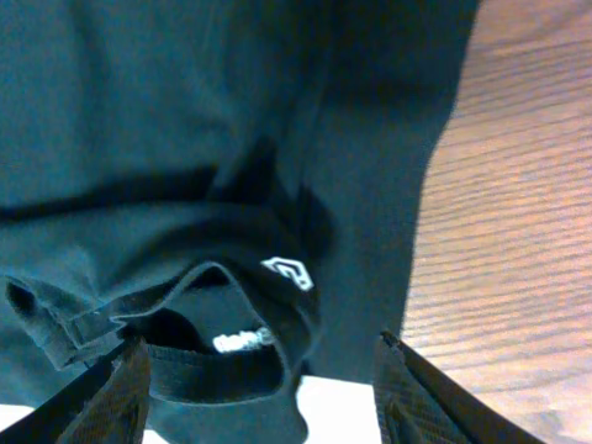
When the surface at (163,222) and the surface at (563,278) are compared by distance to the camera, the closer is the surface at (163,222).
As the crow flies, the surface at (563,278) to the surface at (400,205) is 3.5 inches.
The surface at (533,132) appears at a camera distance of 7.2 inches.
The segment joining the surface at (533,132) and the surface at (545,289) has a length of 3.0 inches.
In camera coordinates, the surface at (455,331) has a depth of 8.2 inches.
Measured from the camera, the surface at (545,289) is 8.0 inches away.
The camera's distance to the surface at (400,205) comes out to 7.3 inches.
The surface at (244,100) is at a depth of 6.6 inches.
